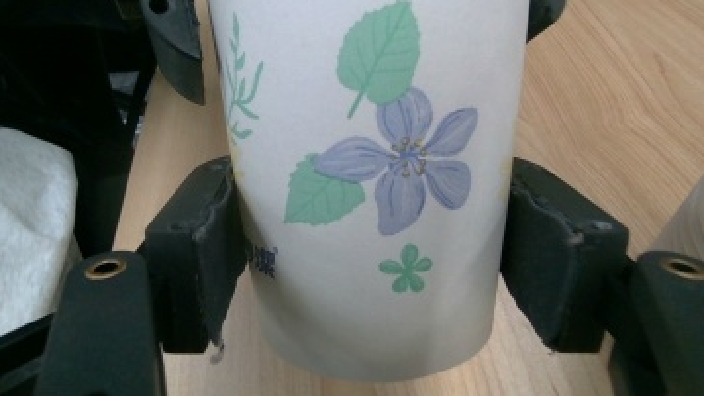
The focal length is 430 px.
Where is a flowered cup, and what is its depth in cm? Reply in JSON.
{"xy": [369, 16], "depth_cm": 6.2}
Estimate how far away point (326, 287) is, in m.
0.078
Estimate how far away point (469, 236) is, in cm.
7.7
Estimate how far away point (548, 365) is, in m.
0.168
